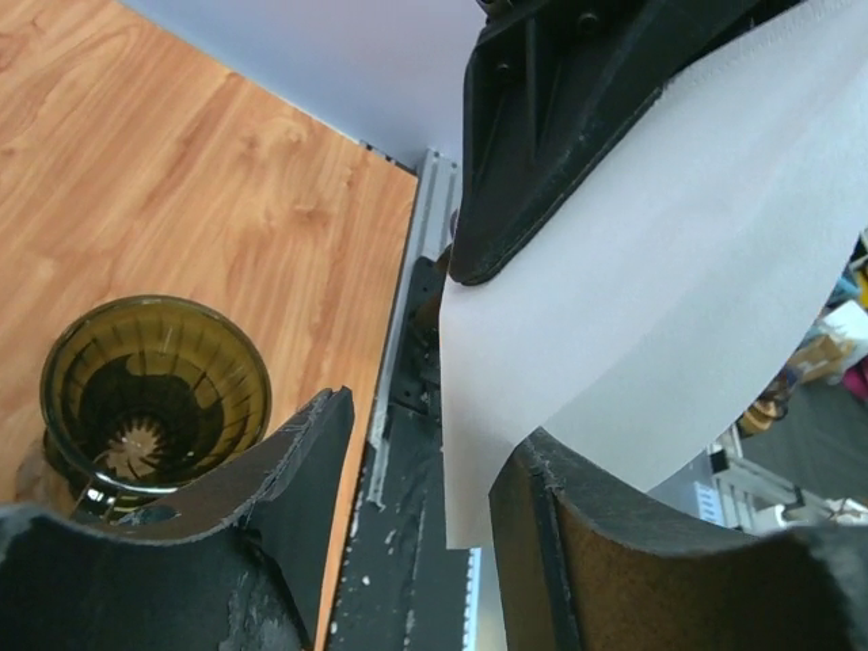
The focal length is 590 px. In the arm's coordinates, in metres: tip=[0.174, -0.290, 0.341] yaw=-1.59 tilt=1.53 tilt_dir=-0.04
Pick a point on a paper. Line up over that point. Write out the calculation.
Paper: pixel (636, 324)
Where the gripper would land: (159, 614)
Offset right in the picture ≈ 0.027 m
Offset up in the picture ≈ 0.002 m
Picture right, in the arm's axes = (cos(yaw), sin(yaw)) = (cos(-1.59), sin(-1.59)) = (-0.019, -1.000)
Picture up, in the arm's axes = (-sin(yaw), cos(yaw)) = (1.000, -0.019)
Move = offset right × picture right + offset up × picture up = 0.027 × (-0.019, -1.000) + 0.002 × (1.000, -0.019) = (0.001, -0.027) m
New position = tip + move = (0.174, -0.290) + (0.001, -0.027) = (0.175, -0.317) m
Distance to move = √(0.001² + (-0.027)²) = 0.027 m
Lined up before the move (within 0.02 m)? 0.027 ≥ 0.02, so no
